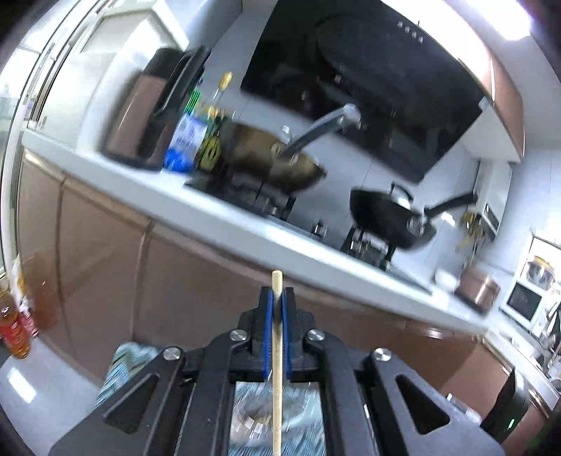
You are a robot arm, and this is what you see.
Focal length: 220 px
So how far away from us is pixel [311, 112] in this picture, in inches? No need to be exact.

About 29 inches.

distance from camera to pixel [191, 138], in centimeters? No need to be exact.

Its depth is about 49 centimeters.

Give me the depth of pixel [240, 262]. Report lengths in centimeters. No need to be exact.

32 centimeters.

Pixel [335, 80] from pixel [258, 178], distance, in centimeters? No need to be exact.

Around 48 centimeters.

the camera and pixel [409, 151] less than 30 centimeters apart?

No.

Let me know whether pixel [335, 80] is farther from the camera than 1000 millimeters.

No.

